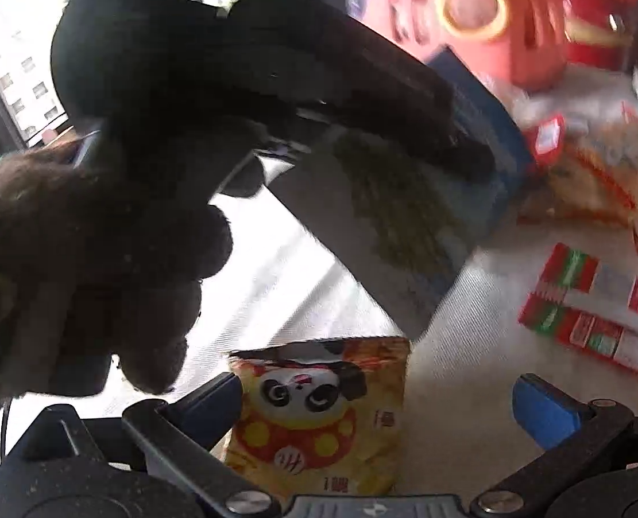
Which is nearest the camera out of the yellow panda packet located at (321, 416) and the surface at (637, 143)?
the yellow panda packet located at (321, 416)
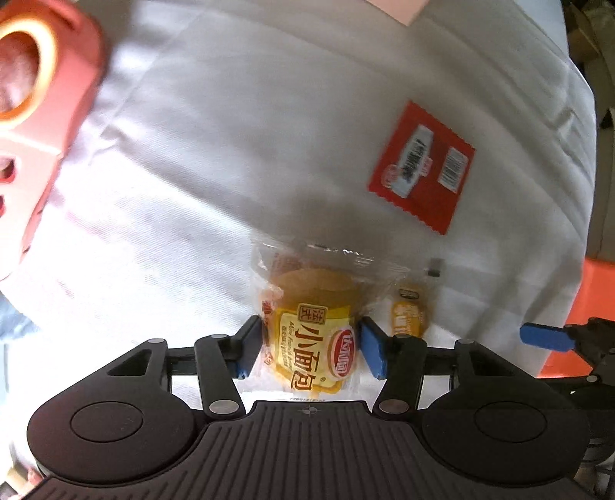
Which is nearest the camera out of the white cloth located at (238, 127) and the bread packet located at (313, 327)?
the bread packet
